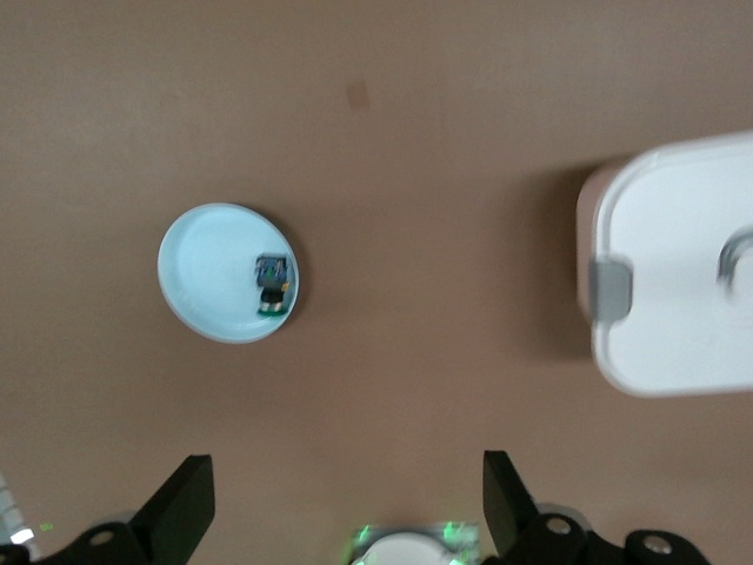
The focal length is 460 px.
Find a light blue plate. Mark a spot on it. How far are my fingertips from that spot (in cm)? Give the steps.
Where the fingertips would meet: pixel (351, 460), depth ≈ 16.4 cm
Light blue plate: pixel (210, 250), depth ≈ 59.4 cm
Forward = object depth - fingertip depth = 59.4 - 16.4 = 43.0 cm
Right of the fingertips ≈ -21.2 cm
Down from the fingertips ≈ -11.1 cm
Total distance = √(forward² + right² + down²) = √(43.0² + (-21.2)² + (-11.1)²) = 49.2 cm
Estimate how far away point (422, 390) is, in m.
0.64
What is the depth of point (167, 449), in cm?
70.7
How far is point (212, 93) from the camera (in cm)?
53.2
